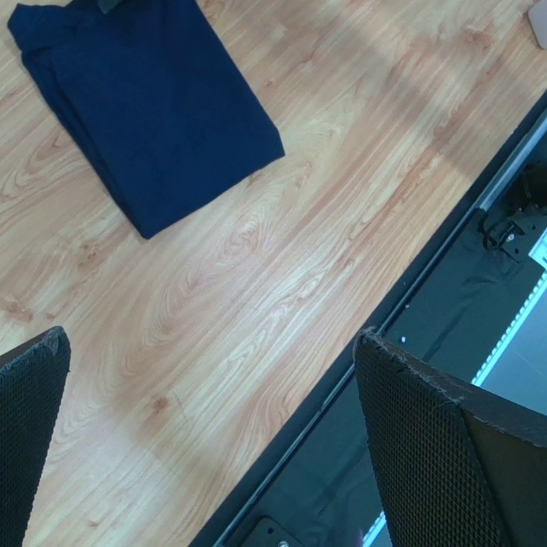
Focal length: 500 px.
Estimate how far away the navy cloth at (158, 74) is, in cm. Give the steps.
Actual size ≈ 19.4 cm
Endpoints: (69, 131), (217, 37)
Size in the image = √((217 - 69)² + (131 - 37)²) = 175 px
Depth = focal length · actual size / size in the image = 500 · 19.4 / 175 = 55.4 cm
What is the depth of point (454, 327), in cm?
57.2
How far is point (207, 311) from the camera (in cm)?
52.2
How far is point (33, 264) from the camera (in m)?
0.492
